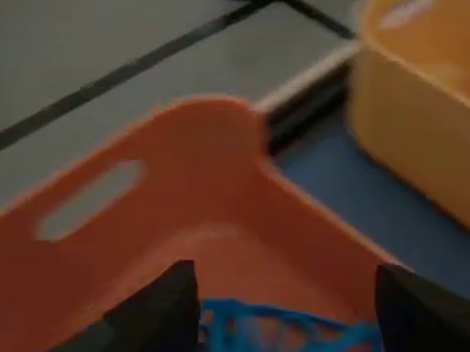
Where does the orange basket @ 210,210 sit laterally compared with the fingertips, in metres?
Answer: Left: 0.032 metres
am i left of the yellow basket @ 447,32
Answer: Yes
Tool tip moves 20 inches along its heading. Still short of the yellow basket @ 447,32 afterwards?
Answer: No
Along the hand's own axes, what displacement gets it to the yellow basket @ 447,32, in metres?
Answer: Right: 0.121 metres; up: 0.065 metres; forward: 0.227 metres
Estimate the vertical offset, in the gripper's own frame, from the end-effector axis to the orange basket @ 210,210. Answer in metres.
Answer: Down: 0.025 metres
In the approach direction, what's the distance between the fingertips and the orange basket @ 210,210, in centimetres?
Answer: 12.2 centimetres
